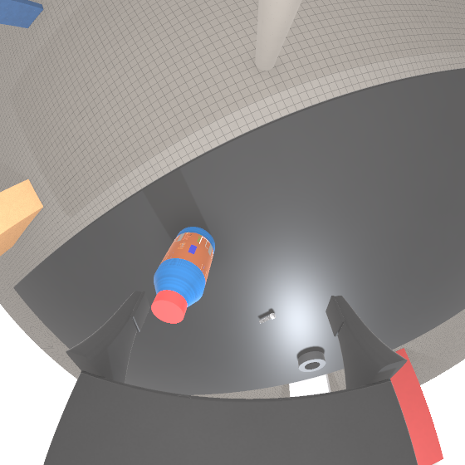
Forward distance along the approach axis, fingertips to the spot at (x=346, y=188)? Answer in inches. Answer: 5.7
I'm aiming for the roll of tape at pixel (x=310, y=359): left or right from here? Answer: right
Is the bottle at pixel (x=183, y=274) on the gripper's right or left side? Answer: left
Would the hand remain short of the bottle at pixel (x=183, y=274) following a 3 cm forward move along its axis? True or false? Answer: true
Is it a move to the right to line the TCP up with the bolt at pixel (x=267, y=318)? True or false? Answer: true
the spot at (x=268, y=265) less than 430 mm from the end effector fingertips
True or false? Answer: true
